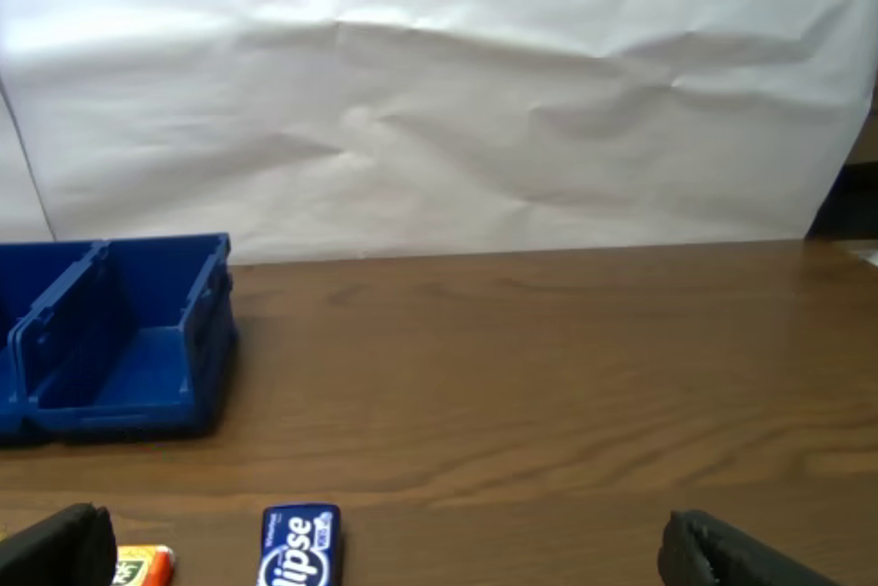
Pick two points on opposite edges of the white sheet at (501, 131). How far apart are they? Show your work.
Actual size ≈ 80.5 cm
Edge pixels: (26, 131), (860, 131)
Size in the image = 860 - 26 = 834 px
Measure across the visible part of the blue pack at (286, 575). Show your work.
Actual size ≈ 3.6 cm
Edge pixels: (258, 575), (339, 577)
Size in the image = √((339 - 258)² + (577 - 575)²) = 81 px
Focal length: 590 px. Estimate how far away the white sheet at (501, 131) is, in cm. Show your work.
Distance from the camera = focal length × actual size / size in the image = 590 × 80.5 / 834 = 56.9 cm
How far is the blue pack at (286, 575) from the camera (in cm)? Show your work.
Distance from the camera = focal length × actual size / size in the image = 590 × 3.6 / 81 = 26.2 cm
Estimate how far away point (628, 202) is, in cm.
62.3
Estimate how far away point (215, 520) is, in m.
0.322
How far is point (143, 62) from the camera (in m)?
0.510
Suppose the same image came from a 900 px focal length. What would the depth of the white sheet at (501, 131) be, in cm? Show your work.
Distance from the camera = focal length × actual size / size in the image = 900 × 80.5 / 834 = 86.9 cm
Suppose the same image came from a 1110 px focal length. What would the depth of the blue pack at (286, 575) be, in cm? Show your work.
Distance from the camera = focal length × actual size / size in the image = 1110 × 3.6 / 81 = 49.3 cm
